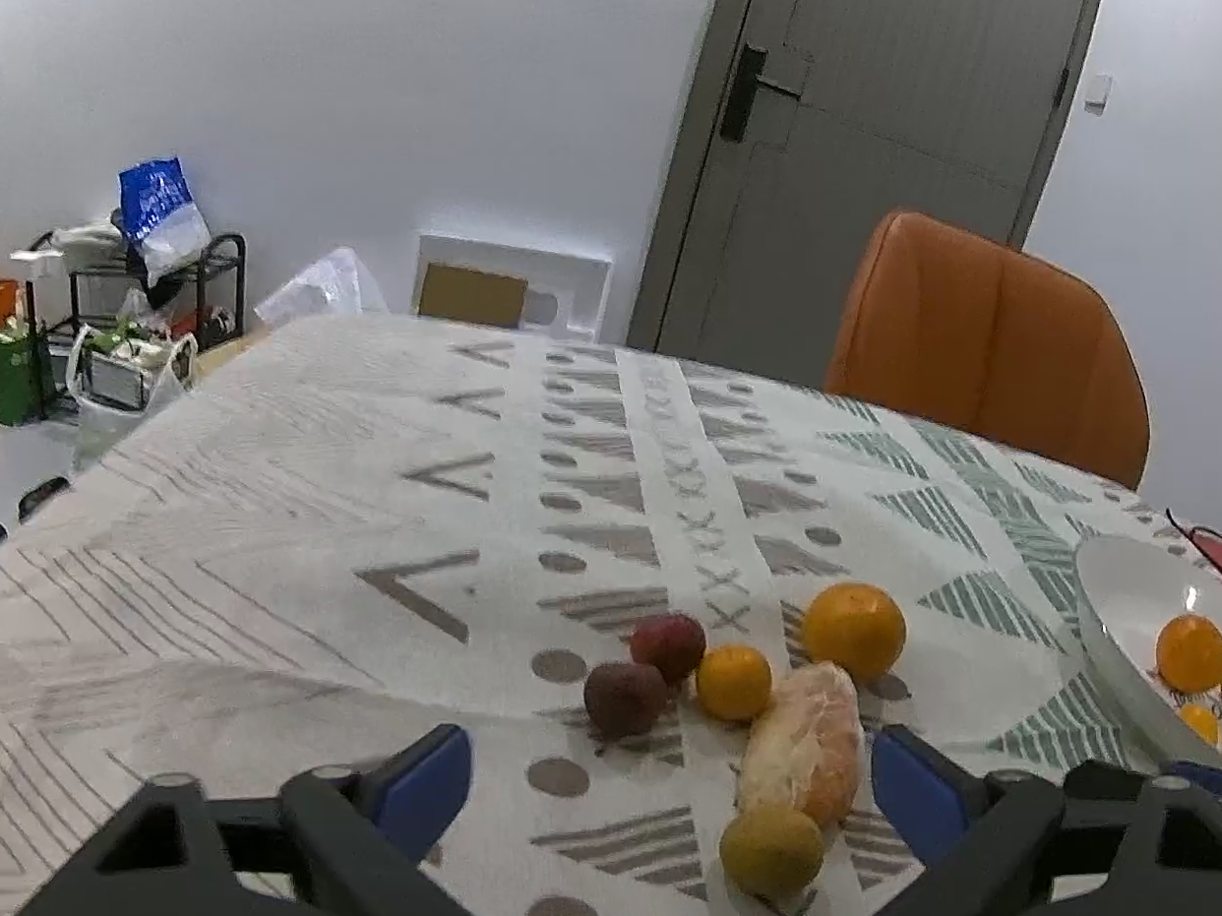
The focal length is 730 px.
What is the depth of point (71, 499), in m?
0.23
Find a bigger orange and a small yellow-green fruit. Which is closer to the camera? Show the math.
Bigger orange: at (855, 626), depth ≈ 25.0 cm
Small yellow-green fruit: at (772, 848), depth ≈ 17.9 cm
Compare the depths: 17.9 < 25.0
Answer: small yellow-green fruit
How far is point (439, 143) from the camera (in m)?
1.37
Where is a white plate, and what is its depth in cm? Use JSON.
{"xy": [1138, 585], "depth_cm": 35.7}
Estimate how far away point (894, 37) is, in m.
1.27
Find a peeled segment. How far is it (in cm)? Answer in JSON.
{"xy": [800, 759], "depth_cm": 20.9}
